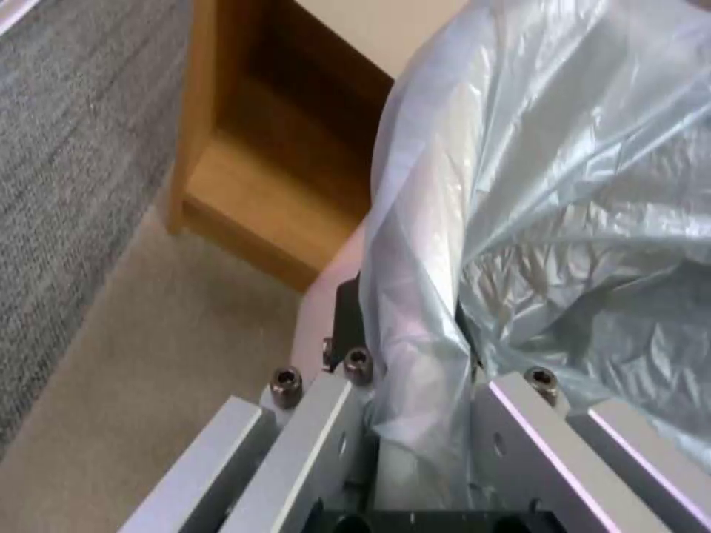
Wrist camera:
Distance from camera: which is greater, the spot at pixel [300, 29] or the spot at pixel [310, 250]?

The spot at pixel [300, 29].

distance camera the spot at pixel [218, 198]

15.9 inches.

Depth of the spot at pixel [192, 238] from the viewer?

17.4 inches.

